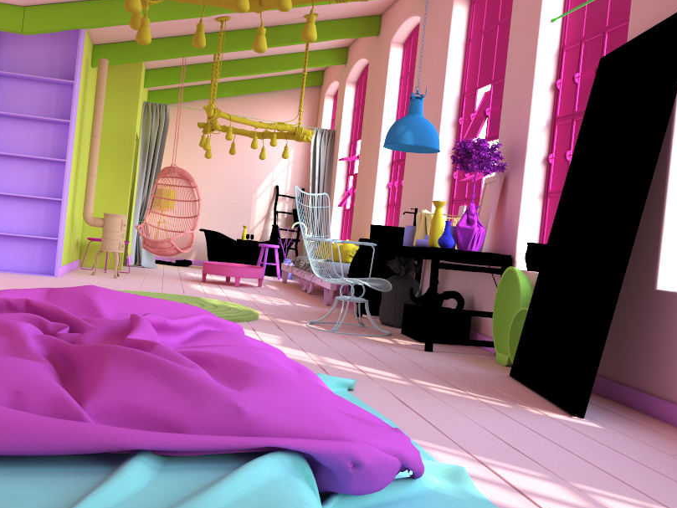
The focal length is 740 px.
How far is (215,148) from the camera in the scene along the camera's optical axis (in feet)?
47.5

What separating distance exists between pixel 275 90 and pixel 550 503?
13.0 m

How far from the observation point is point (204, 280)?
10.4 meters

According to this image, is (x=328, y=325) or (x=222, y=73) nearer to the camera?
(x=328, y=325)

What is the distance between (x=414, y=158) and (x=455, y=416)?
213 inches

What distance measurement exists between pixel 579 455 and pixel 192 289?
21.3ft

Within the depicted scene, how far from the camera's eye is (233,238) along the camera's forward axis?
48.0 ft

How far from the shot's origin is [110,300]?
300 cm

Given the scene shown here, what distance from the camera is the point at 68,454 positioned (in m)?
1.64

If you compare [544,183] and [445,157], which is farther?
[445,157]

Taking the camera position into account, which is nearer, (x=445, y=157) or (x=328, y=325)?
(x=328, y=325)

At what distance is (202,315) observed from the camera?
2.82 m

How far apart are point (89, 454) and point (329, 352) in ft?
11.5

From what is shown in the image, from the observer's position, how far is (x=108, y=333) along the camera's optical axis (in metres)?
2.34

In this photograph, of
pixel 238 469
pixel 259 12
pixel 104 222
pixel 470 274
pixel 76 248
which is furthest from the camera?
pixel 76 248

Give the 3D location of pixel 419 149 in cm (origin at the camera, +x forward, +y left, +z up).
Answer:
(705, -77, 99)

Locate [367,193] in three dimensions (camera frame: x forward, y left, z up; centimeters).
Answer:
(1058, -42, 86)

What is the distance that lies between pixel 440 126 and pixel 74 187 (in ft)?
15.7

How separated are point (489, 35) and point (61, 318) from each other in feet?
19.7

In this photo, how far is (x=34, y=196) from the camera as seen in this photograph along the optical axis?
867cm

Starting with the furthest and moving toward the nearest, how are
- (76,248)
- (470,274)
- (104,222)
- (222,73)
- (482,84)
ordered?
(222,73) → (76,248) → (104,222) → (482,84) → (470,274)

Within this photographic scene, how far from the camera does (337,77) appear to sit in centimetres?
1340

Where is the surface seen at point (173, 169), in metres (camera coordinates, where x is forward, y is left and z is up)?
(10.68, 2.39, 1.23)
